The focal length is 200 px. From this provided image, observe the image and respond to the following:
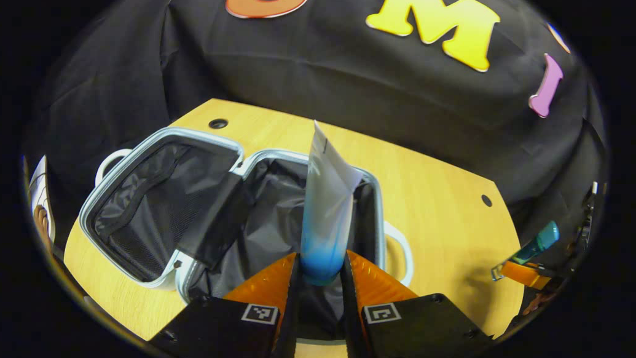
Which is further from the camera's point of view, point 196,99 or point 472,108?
point 196,99

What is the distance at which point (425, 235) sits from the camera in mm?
319

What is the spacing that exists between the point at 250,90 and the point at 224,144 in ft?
1.001

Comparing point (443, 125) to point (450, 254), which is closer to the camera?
point (450, 254)

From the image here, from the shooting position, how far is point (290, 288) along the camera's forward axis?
0.088 metres

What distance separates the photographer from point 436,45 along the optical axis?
293mm

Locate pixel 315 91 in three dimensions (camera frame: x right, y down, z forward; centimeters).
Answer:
(-0.8, -26.4, 47.1)

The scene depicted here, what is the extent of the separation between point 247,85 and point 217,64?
141 millimetres

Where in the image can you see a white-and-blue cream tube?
(327, 206)

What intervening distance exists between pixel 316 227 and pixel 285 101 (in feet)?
1.640

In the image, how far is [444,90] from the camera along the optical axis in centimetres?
37.4

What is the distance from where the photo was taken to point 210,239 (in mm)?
189

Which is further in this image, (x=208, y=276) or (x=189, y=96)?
(x=189, y=96)

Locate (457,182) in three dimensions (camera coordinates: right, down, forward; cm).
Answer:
(40.1, 1.8, 45.8)

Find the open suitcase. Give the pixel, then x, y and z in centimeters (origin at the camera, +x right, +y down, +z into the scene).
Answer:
(228, 211), at (-11.4, 4.8, 22.5)

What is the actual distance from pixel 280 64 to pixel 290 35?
96 mm

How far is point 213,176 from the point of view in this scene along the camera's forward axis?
28.5 centimetres

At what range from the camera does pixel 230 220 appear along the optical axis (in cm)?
22.9

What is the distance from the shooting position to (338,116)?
51.3cm

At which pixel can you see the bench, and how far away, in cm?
[443,193], 41.4 cm
